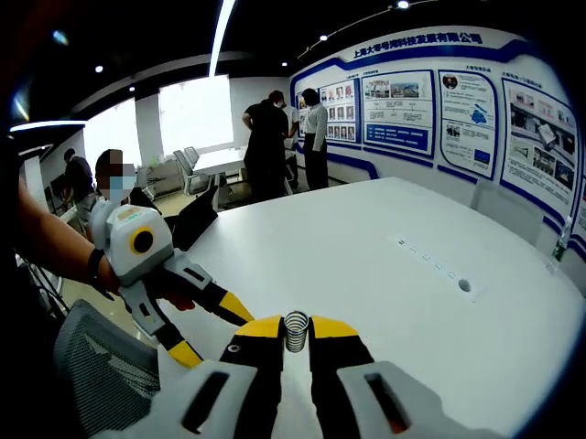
Distance from camera to pixel (352, 70): does it exceed 13 feet?
[A] No [B] Yes
=> A
Pixel (218, 144) and pixel (198, 331): which one is nearer to the camera?
[A] pixel (198, 331) [B] pixel (218, 144)
=> A
For pixel (228, 101) and the spring @ (295, 331), how much farther from the camera is the first?
[A] 3 feet [B] 11 feet [C] 6 feet
=> B
